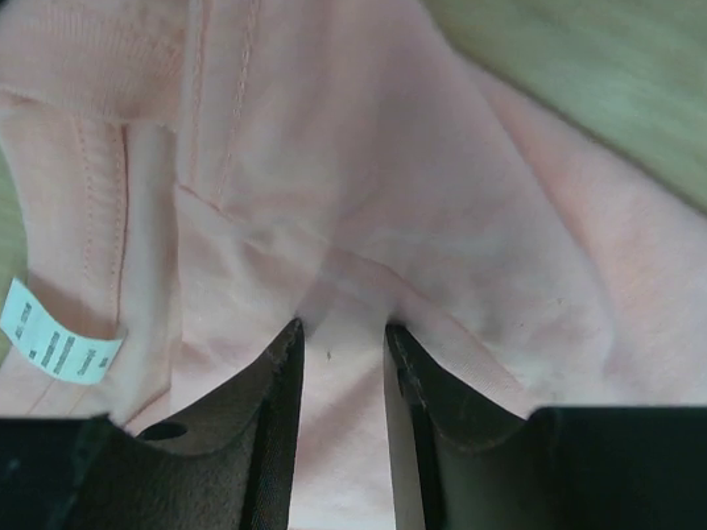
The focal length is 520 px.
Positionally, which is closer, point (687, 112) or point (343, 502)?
point (687, 112)

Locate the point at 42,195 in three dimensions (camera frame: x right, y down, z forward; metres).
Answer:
(-0.081, -0.018, 0.134)

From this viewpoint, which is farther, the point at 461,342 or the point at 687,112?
the point at 461,342

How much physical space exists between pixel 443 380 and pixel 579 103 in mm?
66

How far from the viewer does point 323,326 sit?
149 mm

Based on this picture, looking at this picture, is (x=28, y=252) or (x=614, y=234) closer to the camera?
(x=614, y=234)

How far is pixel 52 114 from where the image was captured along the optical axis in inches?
4.70

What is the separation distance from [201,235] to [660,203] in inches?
4.45

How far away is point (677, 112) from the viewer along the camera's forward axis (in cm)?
11.0

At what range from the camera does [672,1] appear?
9.9cm

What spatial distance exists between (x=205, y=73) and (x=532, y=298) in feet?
0.31

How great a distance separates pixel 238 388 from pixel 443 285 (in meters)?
0.06

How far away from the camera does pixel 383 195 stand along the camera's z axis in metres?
0.12

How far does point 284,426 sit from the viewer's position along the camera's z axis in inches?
3.96

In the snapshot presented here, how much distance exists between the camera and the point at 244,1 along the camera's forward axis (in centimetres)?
10.4

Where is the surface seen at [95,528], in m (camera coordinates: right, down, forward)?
(-0.017, 0.017, 0.033)

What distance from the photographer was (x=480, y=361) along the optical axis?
0.486 feet
